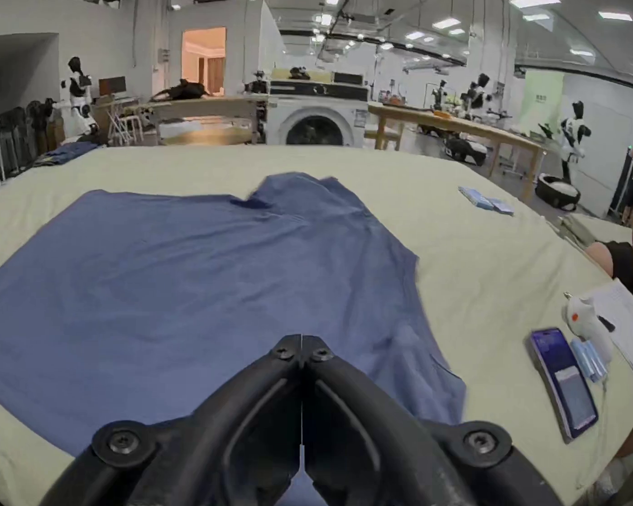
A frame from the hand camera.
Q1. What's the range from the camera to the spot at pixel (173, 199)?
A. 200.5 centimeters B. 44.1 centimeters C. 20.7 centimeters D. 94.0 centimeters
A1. B.

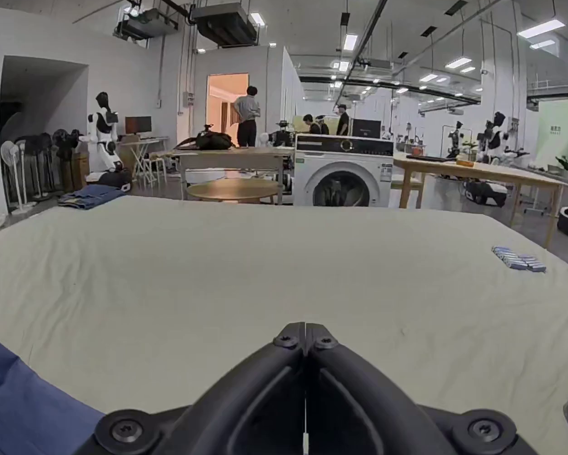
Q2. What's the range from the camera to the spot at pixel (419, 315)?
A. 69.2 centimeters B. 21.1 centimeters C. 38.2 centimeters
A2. C.

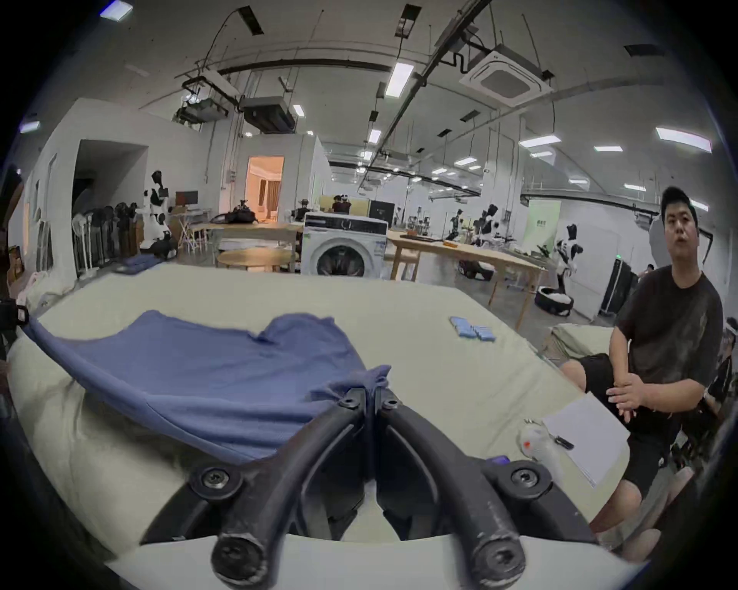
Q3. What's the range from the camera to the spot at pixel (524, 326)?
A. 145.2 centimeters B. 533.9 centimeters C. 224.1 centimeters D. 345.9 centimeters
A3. C.

